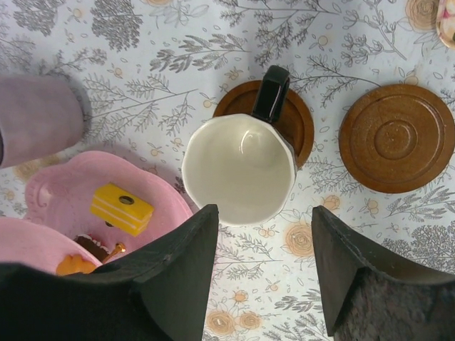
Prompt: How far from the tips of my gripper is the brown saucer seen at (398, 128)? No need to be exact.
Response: 0.21 metres.

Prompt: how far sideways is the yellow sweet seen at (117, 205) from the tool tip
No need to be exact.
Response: 0.17 metres left.

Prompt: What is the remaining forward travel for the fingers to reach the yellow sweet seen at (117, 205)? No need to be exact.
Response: 0.12 metres.

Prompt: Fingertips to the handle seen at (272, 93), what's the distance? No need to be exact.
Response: 0.10 metres.

